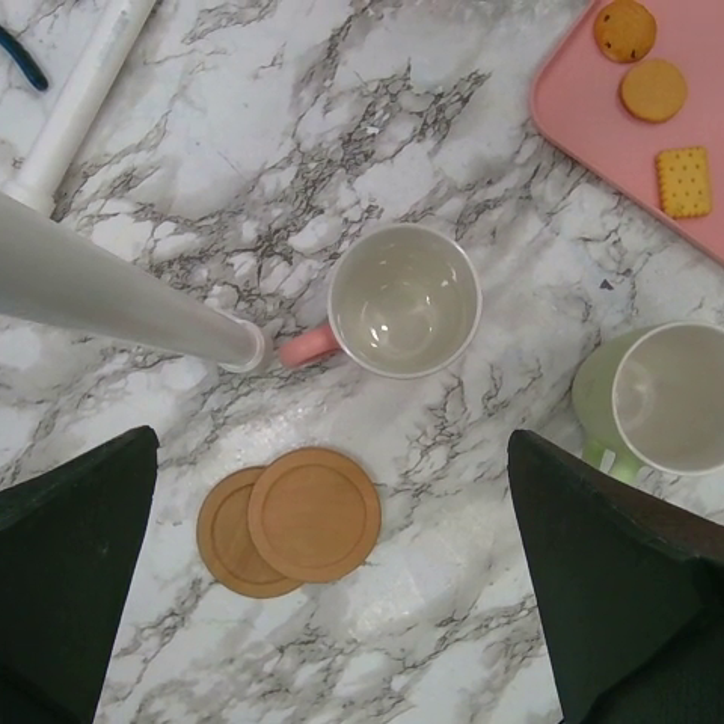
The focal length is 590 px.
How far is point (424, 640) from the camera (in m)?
0.41
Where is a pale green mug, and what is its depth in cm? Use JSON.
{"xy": [670, 395], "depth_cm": 38.1}
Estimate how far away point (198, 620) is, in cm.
41.3
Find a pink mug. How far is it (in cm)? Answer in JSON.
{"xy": [404, 302], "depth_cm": 40.4}
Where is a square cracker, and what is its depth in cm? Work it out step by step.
Pixel: (682, 166)
Edge pixels: (680, 148), (688, 215)
Apparent span = √((688 − 680)² + (215 − 148)²) = 67 px
Physical span ≈ 4.7 cm
Distance from the camera = focal length × physical span / apparent span = 590 × 4.7 / 67 = 41.4 cm
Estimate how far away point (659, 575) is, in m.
0.07
